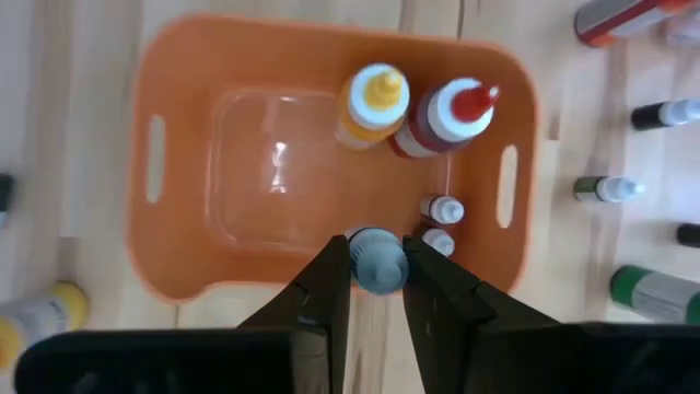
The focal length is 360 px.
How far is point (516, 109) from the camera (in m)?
0.196
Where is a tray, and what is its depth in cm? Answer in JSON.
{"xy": [175, 164], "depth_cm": 21.0}
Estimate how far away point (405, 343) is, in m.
0.267
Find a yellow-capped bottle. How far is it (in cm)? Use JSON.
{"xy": [372, 104], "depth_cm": 15.8}
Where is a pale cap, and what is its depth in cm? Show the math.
Position in the image: (377, 246)
Edge pixels: (375, 227), (383, 295)
Apparent size = sqrt((383 - 375)^2 + (295 - 227)^2) = 68 px
Physical size ≈ 1.8 cm
Depth = focal length * physical size / apparent size = 360 * 1.8 / 68 = 9.5 cm
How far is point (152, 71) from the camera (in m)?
0.174
